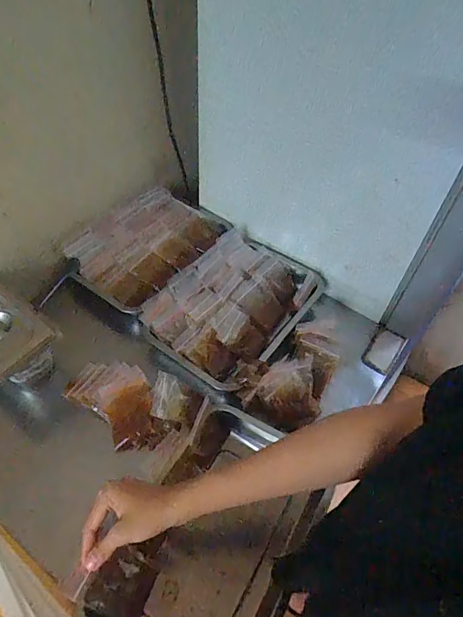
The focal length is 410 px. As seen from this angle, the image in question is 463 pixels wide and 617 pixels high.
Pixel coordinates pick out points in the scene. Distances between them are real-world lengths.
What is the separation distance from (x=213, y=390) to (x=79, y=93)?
1.978 feet

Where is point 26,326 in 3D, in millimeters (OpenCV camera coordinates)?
(-308, 28, 620)

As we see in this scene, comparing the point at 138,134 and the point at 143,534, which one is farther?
the point at 138,134

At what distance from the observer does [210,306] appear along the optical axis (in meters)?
0.74

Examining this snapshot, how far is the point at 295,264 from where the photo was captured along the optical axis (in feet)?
2.64

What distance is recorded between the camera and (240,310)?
2.377 ft

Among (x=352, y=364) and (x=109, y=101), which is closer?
(x=352, y=364)

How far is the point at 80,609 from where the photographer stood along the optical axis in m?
0.45

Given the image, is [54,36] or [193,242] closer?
[54,36]

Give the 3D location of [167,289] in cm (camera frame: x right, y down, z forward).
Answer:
(-11.5, -3.4, 73.8)

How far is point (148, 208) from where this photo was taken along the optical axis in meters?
0.90

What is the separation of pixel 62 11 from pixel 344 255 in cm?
59.1

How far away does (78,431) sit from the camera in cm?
72.3

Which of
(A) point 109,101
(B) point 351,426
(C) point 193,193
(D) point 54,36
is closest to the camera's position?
(B) point 351,426

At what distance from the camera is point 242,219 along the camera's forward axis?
2.731 feet

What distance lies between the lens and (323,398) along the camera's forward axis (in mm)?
652

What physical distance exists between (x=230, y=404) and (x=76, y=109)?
0.64 meters

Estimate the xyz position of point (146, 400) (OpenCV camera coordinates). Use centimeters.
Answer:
(-12.9, 14.1, 63.0)

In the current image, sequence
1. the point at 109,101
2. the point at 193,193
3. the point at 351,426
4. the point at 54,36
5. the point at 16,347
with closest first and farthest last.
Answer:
the point at 351,426, the point at 16,347, the point at 54,36, the point at 109,101, the point at 193,193

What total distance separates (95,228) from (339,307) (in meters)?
0.51

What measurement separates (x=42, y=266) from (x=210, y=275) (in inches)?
11.84

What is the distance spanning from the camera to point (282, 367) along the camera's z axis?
0.63 metres

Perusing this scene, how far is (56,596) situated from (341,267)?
0.63 m
